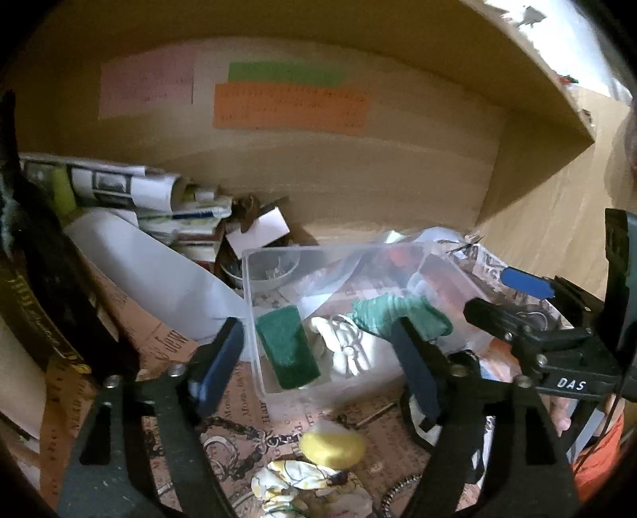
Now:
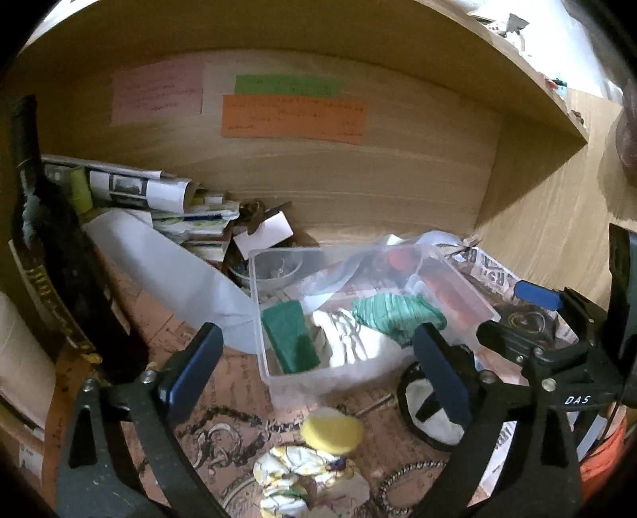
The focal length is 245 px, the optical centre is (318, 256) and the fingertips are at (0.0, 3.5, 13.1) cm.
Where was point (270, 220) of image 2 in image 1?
[265, 217]
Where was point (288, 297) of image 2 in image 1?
[284, 298]
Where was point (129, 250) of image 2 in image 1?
[114, 252]
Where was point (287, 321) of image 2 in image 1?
[284, 328]
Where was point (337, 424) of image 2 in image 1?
[337, 436]
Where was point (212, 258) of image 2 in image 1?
[203, 259]
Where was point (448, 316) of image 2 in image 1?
[451, 319]
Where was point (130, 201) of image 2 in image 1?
[114, 199]
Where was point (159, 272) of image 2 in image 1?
[146, 274]
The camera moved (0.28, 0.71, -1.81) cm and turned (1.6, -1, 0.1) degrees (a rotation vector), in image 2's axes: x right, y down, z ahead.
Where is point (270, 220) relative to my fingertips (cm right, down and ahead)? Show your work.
In image 1: (265, 217)
Lens distortion: small
Corrected for the turn = (265, 217) rotated by (-1.6, 1, -0.1) degrees = (270, 224)
Parallax in y = 224 - 220 = 4 px, too small to triangulate
Depth ≈ 29.9 cm
Right of the camera = (x - centre x) * depth / focal length = (270 - 318) * 29.9 / 245 = -5.9 cm
Down from the camera = (y - centre y) * depth / focal length = (220 - 256) * 29.9 / 245 = -4.4 cm
Offset = (right, down, depth) - fingertips = (-5.9, -4.4, 29.9) - (0.0, 3.5, 13.1) = (-5.9, -7.9, 16.8) cm
If I closed now, would that point be between the fingertips? no
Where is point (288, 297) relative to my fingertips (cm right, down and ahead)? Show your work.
In image 1: (284, 298)
Lens distortion: small
Corrected for the turn = (284, 298) rotated by (-1.6, 1, -0.1) degrees = (288, 305)
Parallax in y = 305 - 297 = 8 px, too small to triangulate
Depth ≈ 31.2 cm
Right of the camera = (x - centre x) * depth / focal length = (288 - 318) * 31.2 / 245 = -3.8 cm
Down from the camera = (y - centre y) * depth / focal length = (297 - 256) * 31.2 / 245 = 5.2 cm
Offset = (right, down, depth) - fingertips = (-3.8, 5.2, 31.2) - (0.0, 3.5, 13.1) = (-3.8, 1.7, 18.1) cm
If I closed now, would that point be between the fingertips? no
